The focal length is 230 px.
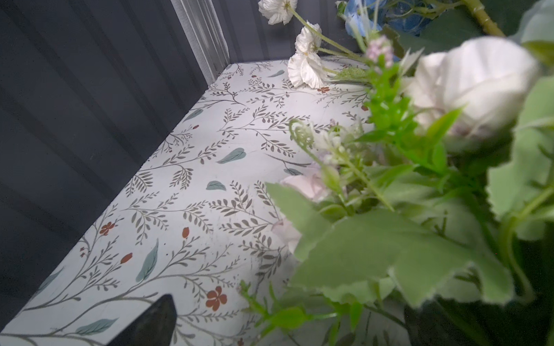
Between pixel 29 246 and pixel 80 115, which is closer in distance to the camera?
pixel 29 246

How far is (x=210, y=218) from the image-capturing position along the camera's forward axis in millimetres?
203

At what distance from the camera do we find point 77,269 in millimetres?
201

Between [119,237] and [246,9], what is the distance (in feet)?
1.196

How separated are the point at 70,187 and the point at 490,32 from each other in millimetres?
407

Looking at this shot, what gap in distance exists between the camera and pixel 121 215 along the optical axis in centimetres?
23.1

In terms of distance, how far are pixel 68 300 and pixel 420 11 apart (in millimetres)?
365

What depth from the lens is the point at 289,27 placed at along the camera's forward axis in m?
0.383

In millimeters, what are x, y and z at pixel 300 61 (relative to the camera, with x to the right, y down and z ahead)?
(30, -133, 292)

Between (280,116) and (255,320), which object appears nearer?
(255,320)

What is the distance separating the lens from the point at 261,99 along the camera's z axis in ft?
1.022

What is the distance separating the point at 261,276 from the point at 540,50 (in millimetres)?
164

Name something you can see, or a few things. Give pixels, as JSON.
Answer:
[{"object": "green sprig", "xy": [280, 315]}]

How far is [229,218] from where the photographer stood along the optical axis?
0.198 m

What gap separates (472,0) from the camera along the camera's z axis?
17.5 centimetres

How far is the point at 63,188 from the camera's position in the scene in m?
0.257

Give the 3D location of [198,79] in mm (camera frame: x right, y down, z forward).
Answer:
(-146, -163, 441)
